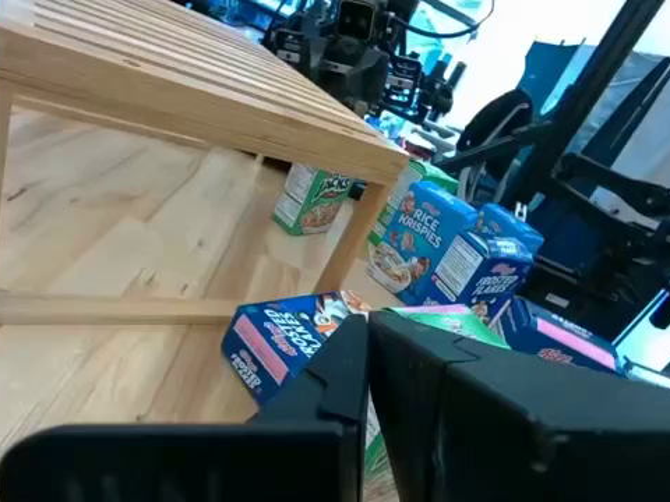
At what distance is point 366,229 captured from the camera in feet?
1.218

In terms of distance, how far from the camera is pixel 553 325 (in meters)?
0.313

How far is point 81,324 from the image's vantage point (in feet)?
0.973

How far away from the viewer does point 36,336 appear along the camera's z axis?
27.0 centimetres

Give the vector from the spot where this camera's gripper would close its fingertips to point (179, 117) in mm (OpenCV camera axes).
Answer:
(-95, -95, 144)

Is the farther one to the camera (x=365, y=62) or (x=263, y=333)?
(x=365, y=62)

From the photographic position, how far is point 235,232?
1.677 feet

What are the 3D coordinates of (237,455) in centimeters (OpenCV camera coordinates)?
(-0.8, 1.6, 3.5)

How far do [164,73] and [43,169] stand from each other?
0.274 m

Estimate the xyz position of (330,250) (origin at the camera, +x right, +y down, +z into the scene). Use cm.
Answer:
(-0.7, -0.1, 58.9)

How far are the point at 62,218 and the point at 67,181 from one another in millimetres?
71

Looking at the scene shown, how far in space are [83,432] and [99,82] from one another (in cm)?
23.4

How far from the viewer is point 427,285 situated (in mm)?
501

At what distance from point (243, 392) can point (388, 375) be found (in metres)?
0.244

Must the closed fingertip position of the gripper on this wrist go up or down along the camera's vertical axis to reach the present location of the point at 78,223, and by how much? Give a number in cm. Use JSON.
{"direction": "up", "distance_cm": 4.4}

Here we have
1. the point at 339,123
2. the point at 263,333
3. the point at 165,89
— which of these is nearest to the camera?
the point at 165,89

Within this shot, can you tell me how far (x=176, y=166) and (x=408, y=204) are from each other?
31.0 centimetres

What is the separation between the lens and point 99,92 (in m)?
0.226

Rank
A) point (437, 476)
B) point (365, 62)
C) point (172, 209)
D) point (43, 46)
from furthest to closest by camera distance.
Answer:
point (365, 62)
point (172, 209)
point (43, 46)
point (437, 476)

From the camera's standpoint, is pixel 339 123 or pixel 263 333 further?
pixel 339 123

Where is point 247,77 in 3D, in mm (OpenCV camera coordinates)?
(-66, -132, 342)

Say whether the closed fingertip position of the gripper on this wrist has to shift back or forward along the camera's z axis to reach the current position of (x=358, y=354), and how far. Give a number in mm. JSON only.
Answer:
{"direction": "back", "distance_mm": 32}

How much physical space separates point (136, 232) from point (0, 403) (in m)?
0.216

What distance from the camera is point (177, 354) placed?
30.9 centimetres

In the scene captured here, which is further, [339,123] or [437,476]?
[339,123]

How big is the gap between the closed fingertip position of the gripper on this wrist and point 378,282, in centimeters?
45.8

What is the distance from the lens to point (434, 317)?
0.806 ft
